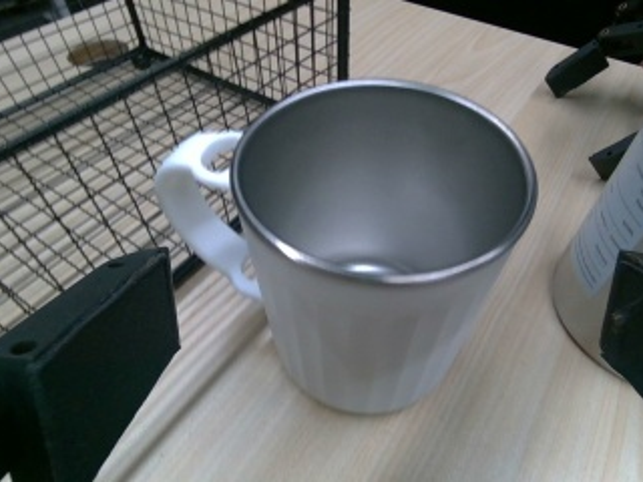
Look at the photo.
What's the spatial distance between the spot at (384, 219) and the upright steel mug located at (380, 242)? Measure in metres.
Around 0.015 m, point to point.

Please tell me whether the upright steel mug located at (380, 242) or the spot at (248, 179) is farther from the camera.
The upright steel mug located at (380, 242) is further.

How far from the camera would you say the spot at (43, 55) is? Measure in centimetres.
38.3 cm from the camera.

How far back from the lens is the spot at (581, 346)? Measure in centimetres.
The depth is 18.6 cm.

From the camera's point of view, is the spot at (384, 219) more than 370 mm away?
No.

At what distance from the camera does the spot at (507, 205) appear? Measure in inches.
It's 5.2 in away.

